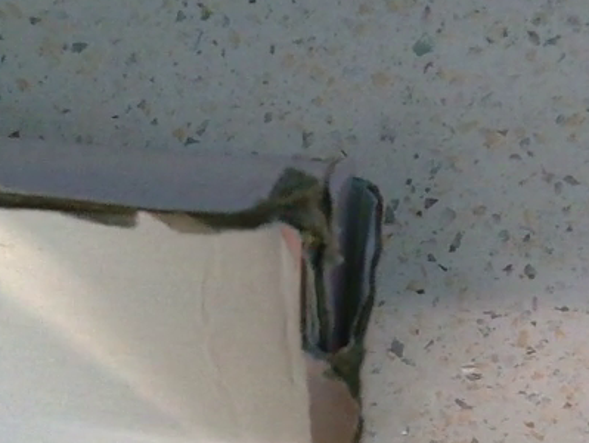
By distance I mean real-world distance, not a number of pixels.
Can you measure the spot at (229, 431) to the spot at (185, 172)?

About 6.4 centimeters.

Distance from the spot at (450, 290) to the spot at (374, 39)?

About 5.8 centimeters.

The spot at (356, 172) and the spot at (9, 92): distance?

About 8.4 centimeters.

